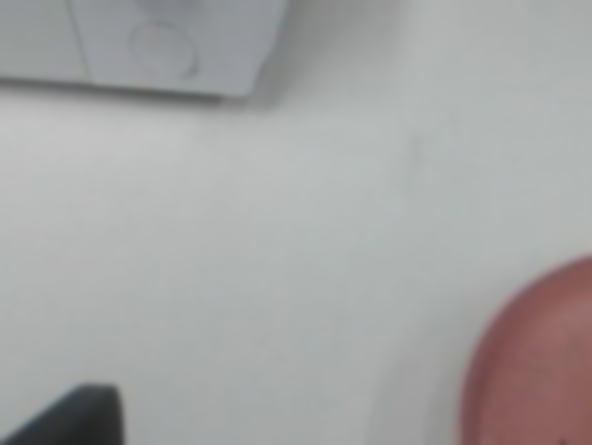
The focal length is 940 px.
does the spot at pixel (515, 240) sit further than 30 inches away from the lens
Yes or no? no
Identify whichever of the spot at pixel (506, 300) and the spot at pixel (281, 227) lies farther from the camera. spot at pixel (281, 227)
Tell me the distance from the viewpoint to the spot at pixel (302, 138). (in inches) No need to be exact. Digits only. 21
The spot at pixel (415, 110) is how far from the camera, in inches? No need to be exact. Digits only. 21
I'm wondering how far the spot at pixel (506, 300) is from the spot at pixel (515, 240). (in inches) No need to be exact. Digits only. 3
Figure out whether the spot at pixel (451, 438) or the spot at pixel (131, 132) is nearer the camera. spot at pixel (451, 438)
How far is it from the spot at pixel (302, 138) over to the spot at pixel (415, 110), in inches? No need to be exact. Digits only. 3
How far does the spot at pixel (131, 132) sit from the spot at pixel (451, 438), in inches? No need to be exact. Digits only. 10
